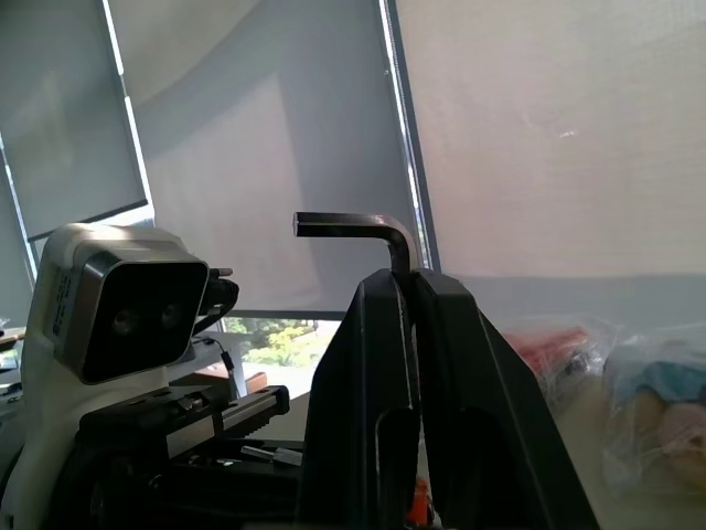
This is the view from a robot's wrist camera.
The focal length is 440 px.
### Report the depth value at the loose hex key at pixel (364,228). [m] Digits only.
0.098

### how far the loose hex key at pixel (364,228) from the surface at (571,220)
[m] Digits only.
0.728

### Please tell me the depth of the surface at (270,462) as seen from the camera. [m] Digits only.
0.122

### Distance of the surface at (651,395) relative to the surface at (270,462) in m? Digits only.
0.391

### How much distance separates the camera from the surface at (569,122) in m? Digits only.
0.695

### Between the surface at (571,220) and the surface at (651,395), which is further from where the shot was taken?
surface at (571,220)

